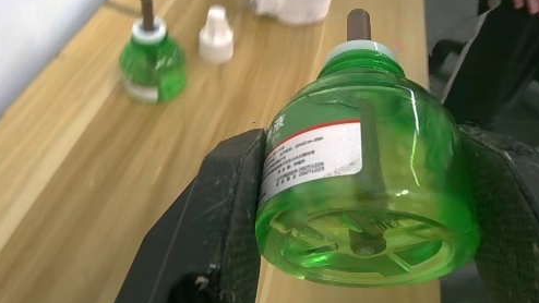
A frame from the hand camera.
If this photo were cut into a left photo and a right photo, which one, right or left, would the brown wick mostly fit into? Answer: right
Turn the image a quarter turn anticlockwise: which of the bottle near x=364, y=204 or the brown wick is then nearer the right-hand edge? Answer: the bottle
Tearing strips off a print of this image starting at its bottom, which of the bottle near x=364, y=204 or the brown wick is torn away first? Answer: the bottle
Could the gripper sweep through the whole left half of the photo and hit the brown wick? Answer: no
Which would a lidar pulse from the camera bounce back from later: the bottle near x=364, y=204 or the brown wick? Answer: the brown wick
